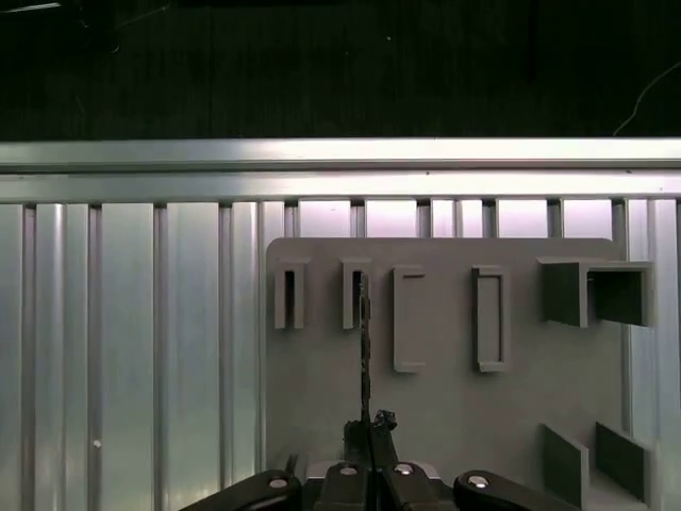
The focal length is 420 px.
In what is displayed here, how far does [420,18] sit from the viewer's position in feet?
3.52

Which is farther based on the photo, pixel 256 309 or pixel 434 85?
pixel 434 85

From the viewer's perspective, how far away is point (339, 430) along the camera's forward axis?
243mm

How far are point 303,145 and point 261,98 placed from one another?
0.89 metres

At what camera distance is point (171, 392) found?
0.818 feet

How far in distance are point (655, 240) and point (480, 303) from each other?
12.1cm

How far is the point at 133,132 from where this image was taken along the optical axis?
3.457ft

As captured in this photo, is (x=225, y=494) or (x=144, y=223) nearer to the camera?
(x=225, y=494)

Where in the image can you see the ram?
(364,340)

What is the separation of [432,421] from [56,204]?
0.26 m

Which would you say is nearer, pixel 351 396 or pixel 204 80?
pixel 351 396

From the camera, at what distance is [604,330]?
0.809 ft

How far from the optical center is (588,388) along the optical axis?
9.63 inches

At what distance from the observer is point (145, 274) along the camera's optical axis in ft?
0.82

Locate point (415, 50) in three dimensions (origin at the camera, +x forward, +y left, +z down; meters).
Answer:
(1.071, -0.195, -0.538)

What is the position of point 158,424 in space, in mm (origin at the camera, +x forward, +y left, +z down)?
(249, 108, 97)

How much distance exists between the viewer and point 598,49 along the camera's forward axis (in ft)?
3.57

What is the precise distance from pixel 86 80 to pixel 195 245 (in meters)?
1.07
